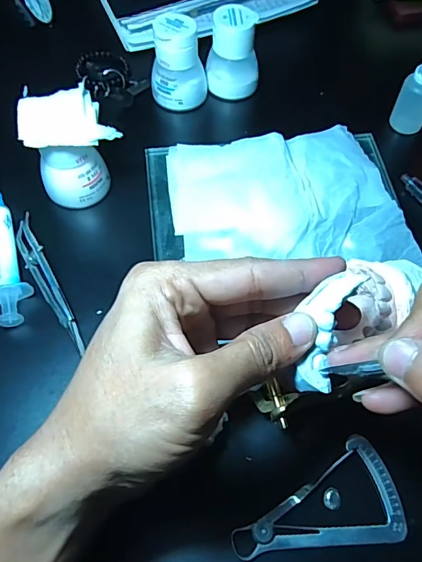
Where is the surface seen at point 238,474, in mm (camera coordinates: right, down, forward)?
(17, 119, 261)

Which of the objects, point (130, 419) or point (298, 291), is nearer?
point (130, 419)

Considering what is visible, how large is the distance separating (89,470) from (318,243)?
0.231 metres

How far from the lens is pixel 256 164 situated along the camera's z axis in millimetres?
358

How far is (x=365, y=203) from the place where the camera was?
0.353 metres

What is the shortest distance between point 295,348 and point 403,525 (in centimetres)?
15.1

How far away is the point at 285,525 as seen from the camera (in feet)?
0.798

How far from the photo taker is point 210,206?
342mm

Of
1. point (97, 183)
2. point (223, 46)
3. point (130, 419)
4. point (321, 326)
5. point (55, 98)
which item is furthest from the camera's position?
point (223, 46)

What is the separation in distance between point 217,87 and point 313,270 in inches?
11.78

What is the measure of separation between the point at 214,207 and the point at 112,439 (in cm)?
21.8

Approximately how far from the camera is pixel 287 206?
13.27 inches

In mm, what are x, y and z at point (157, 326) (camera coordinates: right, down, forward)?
(-21, 19, 177)

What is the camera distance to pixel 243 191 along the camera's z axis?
0.346 meters

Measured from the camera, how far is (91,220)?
1.359 ft

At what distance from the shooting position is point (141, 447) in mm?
156

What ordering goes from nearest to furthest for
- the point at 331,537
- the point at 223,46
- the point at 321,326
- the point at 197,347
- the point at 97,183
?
the point at 321,326
the point at 197,347
the point at 331,537
the point at 97,183
the point at 223,46

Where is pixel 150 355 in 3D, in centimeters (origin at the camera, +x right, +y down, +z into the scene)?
(-2.3, 2.9, 16.9)

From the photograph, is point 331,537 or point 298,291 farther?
point 331,537

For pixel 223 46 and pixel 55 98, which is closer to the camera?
pixel 55 98

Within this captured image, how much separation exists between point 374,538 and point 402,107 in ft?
1.172

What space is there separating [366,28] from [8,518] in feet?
1.932

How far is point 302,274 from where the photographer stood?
7.63 inches
